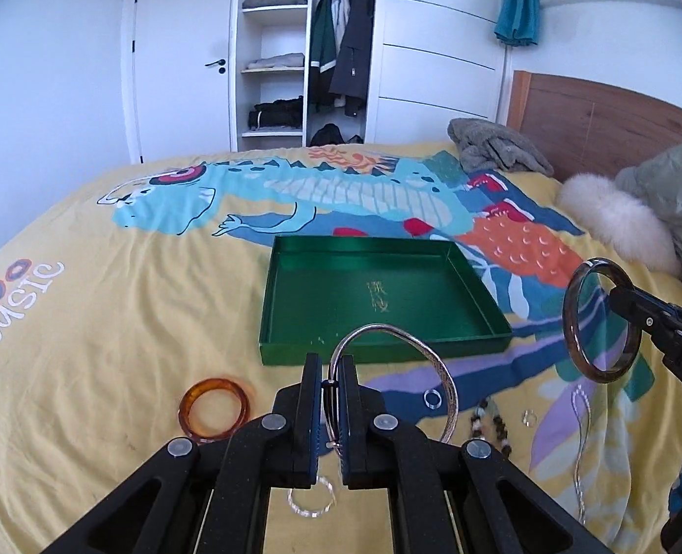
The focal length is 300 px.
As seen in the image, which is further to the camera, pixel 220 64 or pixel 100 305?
pixel 220 64

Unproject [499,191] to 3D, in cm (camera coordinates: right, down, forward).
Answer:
(41.3, -22.3, 69.1)

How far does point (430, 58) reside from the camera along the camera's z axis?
120.8cm

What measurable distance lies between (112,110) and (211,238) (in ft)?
7.258

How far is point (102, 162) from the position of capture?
1618 mm

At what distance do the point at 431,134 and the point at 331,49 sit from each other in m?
0.712

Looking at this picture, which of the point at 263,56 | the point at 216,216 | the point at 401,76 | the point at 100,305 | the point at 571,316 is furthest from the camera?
the point at 263,56

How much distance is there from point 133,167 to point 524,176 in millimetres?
1414

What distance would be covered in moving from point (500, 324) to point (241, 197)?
59.1 cm

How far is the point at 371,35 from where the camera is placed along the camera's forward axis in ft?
3.837

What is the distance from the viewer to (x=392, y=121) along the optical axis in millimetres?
1426

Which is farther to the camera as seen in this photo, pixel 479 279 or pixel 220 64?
pixel 220 64

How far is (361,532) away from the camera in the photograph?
180mm

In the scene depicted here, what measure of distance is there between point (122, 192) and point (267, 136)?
1.083 meters

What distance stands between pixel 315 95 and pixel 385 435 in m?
1.695

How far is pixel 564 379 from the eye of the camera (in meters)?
0.294

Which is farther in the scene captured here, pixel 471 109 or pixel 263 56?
pixel 263 56

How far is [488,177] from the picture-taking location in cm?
76.0

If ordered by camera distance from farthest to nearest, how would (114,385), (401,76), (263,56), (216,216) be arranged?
1. (263,56)
2. (401,76)
3. (216,216)
4. (114,385)

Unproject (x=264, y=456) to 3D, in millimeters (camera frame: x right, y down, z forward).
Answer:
(-17, 42, 60)

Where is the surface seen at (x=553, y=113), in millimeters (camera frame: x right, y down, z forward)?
(865, -661, 863)

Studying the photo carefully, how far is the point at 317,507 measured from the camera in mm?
197

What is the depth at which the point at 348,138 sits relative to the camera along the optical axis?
174.9 centimetres
